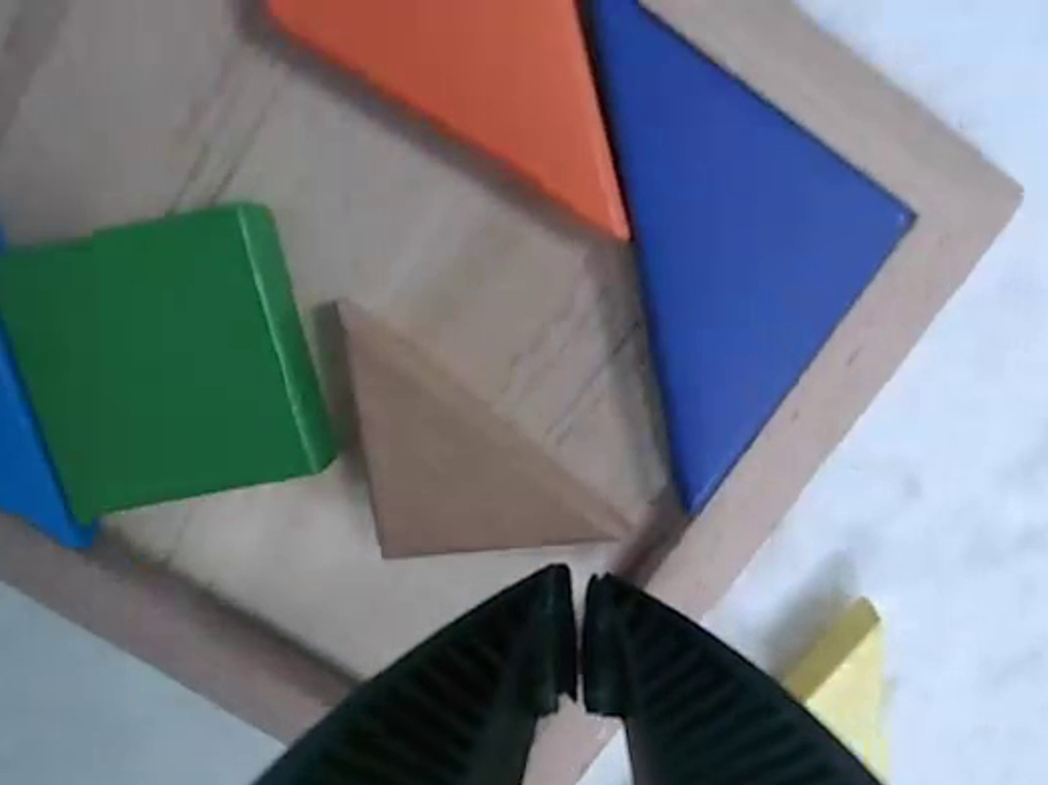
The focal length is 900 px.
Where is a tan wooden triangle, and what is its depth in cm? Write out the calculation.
Pixel: (458, 452)
Edge pixels: (381, 548), (495, 410)
Span in the image = sqrt((495 - 381)^2 + (548 - 410)^2) = 179 px
True span ≈ 2.5 cm
Depth = focal length * true span / span in the image = 900 * 2.5 / 179 = 12.6 cm
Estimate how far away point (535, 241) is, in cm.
12.1
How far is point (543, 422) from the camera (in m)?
0.128
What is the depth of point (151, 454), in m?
0.125
